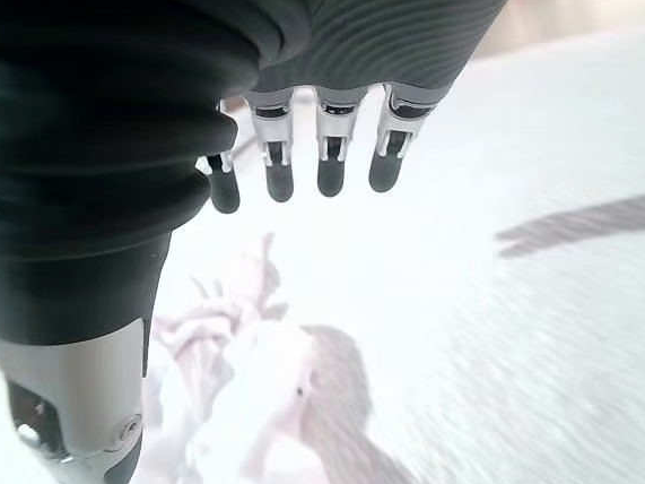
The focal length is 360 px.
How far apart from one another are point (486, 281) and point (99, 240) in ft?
0.767

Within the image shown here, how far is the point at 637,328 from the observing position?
0.639 feet

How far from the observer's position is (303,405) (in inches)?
8.59

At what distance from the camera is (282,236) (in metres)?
0.401

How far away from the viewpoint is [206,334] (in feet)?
0.851

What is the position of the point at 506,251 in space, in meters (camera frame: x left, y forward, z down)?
(-0.121, 0.246, 0.007)

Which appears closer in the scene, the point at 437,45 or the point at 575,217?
the point at 437,45

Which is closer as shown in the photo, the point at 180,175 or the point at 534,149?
the point at 180,175

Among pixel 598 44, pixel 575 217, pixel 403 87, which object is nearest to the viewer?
pixel 403 87

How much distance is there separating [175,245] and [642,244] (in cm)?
53.7

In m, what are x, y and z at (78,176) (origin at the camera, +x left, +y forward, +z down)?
(0.035, 0.049, -0.009)

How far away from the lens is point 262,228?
1.457 feet

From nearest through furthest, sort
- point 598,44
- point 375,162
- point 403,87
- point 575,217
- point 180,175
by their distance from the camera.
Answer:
point 180,175 < point 403,87 < point 375,162 < point 575,217 < point 598,44

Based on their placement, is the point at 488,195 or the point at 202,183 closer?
the point at 202,183

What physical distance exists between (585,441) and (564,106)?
268 mm

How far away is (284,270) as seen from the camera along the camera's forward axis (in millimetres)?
351

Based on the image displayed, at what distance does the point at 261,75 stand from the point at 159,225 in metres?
0.056

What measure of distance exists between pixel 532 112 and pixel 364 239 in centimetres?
18.7

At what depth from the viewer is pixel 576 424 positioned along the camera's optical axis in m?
0.181

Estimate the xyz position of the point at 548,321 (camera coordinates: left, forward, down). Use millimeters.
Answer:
(-127, 210, 45)

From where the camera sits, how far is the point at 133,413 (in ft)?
0.257

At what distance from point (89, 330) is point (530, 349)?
8.55 inches

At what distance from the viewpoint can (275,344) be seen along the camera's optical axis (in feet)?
0.810
